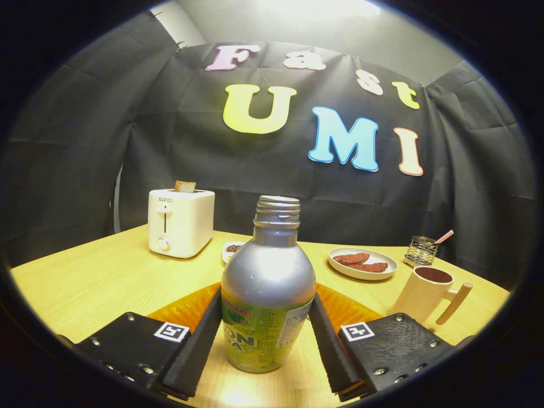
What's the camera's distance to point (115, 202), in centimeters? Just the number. 63.3
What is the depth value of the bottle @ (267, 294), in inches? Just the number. 3.5
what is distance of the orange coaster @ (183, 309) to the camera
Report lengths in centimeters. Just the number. 8.8
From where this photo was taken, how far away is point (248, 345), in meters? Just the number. 0.093
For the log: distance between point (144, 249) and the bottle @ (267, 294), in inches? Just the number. 16.1
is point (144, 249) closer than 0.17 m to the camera nope
